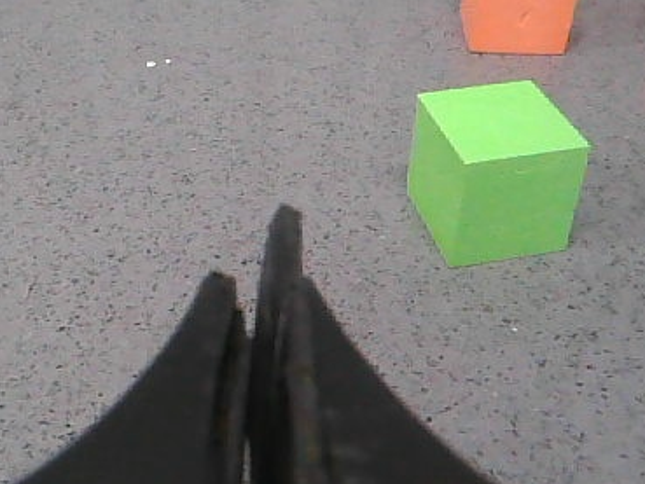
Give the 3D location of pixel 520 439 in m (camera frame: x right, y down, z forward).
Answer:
(0.075, 0.074, 0.347)

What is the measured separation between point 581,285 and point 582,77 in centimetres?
19.4

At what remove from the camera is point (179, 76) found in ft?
1.784

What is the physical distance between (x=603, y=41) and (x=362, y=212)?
25.7 centimetres

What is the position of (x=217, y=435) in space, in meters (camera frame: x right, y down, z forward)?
(-0.010, 0.018, 0.084)

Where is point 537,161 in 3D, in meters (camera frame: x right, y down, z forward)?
(0.095, -0.036, 0.386)

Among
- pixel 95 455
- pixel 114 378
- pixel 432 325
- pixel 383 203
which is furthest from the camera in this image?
pixel 383 203

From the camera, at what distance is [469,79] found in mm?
548

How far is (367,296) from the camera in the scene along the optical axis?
0.400 m

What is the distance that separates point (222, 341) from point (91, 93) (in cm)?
45.6

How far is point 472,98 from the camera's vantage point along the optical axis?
41.6 centimetres

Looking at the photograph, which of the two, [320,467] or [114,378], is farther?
[114,378]

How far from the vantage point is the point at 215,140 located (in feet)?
1.611

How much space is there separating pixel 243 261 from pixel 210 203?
48 mm

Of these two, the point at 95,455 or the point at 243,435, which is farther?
the point at 243,435

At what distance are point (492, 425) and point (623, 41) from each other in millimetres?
348

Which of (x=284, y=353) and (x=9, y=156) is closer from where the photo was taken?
(x=284, y=353)

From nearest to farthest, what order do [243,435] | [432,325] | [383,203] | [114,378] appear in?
[243,435] → [114,378] → [432,325] → [383,203]

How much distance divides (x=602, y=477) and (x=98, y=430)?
0.292 m

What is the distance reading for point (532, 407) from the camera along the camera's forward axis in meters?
0.358

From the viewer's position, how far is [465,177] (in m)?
0.381

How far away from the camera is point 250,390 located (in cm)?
11.6

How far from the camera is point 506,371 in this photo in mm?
371
